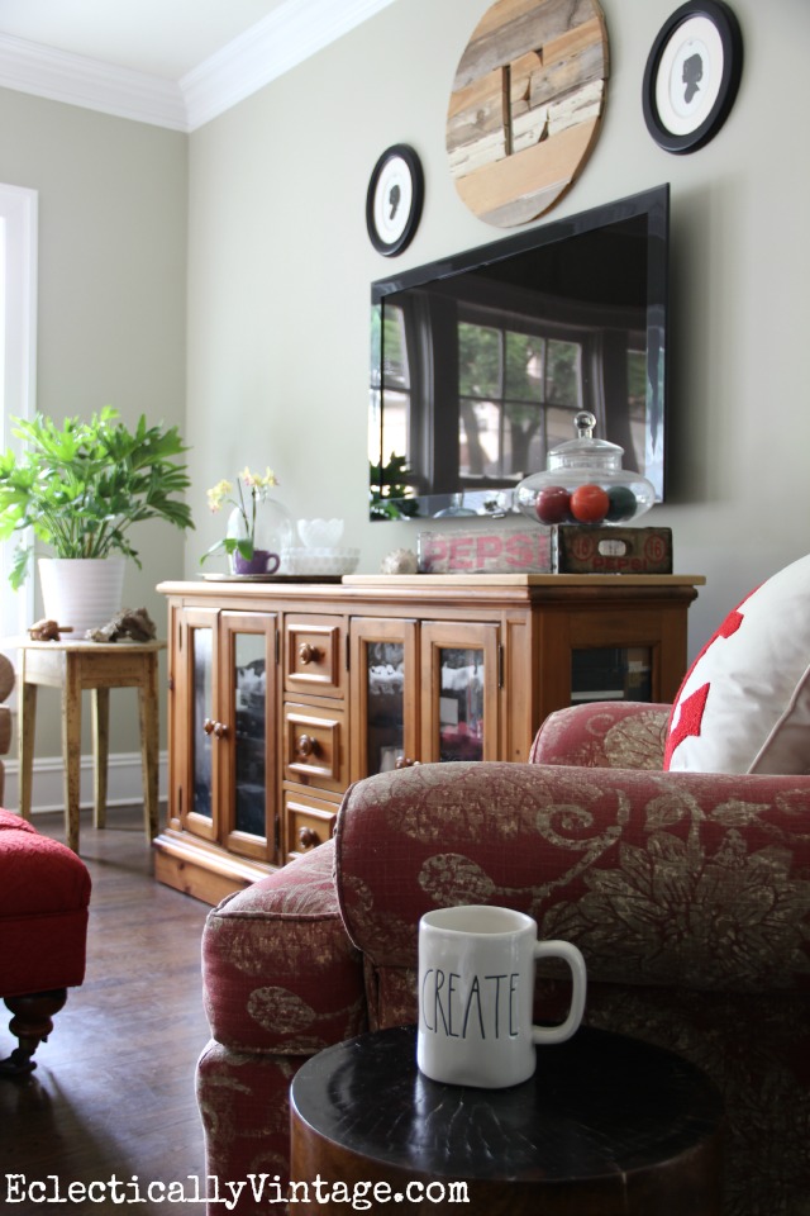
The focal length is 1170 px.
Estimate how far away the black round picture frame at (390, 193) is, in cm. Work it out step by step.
Edges: (403, 143), (387, 258)
Real size ≈ 33.7 cm
Size in the image = √((403 - 387)² + (258 - 143)²) = 116 px
Depth = focal length × real size / size in the image = 1170 × 33.7 / 116 = 339.9 cm
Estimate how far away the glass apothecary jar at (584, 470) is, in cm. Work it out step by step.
Edges: (514, 491), (655, 491)
Real size ≈ 27.9 cm
Size in the image = 655 - 514 = 141 px
Depth = focal length × real size / size in the image = 1170 × 27.9 / 141 = 231.5 cm
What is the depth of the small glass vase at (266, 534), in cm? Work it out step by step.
Edges: (269, 495), (269, 573)
Real size ≈ 23.8 cm
Size in the image = 573 - 495 = 78 px
Depth = focal length × real size / size in the image = 1170 × 23.8 / 78 = 357.0 cm
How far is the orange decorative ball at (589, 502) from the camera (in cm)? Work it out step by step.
Edges: (589, 484), (589, 524)
Real size ≈ 7.7 cm
Size in the image = 524 - 484 = 40 px
Depth = focal length × real size / size in the image = 1170 × 7.7 / 40 = 225.2 cm
